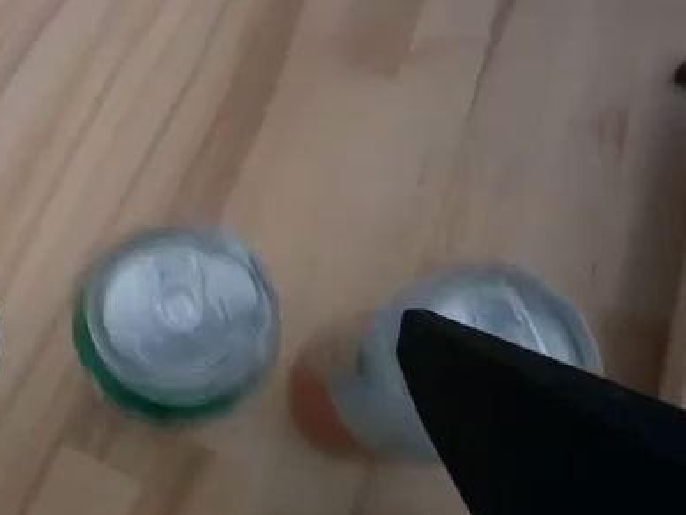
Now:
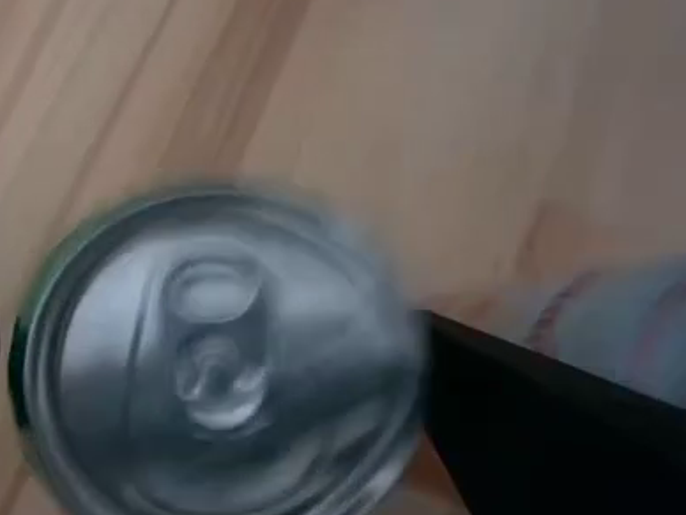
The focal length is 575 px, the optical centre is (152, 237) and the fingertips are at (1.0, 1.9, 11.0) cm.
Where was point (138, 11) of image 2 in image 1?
[150, 116]
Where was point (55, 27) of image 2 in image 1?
[92, 128]
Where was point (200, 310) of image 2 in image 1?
[180, 279]
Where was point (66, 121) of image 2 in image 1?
[99, 191]
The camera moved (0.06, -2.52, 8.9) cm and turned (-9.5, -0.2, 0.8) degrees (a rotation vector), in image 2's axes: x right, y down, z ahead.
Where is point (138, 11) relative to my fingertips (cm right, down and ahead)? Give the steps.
Same point in image 1: (150, 116)
Lens distortion: too large to triangulate
Depth by eye: about 22.6 cm
Right of the camera = (x - centre x) * depth / focal length = (138 - 152) * 22.6 / 575 = -0.6 cm
Down from the camera = (y - centre y) * depth / focal length = (11 - 237) * 22.6 / 575 = -8.9 cm
Offset = (right, down, depth) - fingertips = (-0.6, -8.9, 22.6) - (1.0, 1.9, 11.0) = (-1.6, -10.8, 11.6) cm
Between the fingers? no
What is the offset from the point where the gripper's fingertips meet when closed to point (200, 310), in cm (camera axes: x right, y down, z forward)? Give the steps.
Same point in image 1: (180, 279)
Lens distortion: small
Without the rotation = (180, 279) rotated by (9.5, 0.2, -0.8) degrees = (182, 183)
Shift in y = 183 - 310 = -127 px
Pixels from centre = 183 - 237 = -54 px
Depth = (focal length * move down - pixels from centre * move ahead) / shift = (575 * (-2.52) - (-54) * 8.9) / (-127) = (-1449 - (-480.6)) / (-127) = -968.4 / (-127) = 7.6 cm
Right of the camera = (x - centre x) * depth / focal length = (200 - 152) * 7.6 / 575 = 0.6 cm
Down from the camera = (y - centre y) * depth / focal length = (310 - 237) * 7.6 / 575 = 1.0 cm
Offset = (right, down, depth) - fingertips = (0.6, 1.0, 7.6) - (1.0, 1.9, 11.0) = (-0.4, -0.9, -3.4) cm
Between the fingers? no
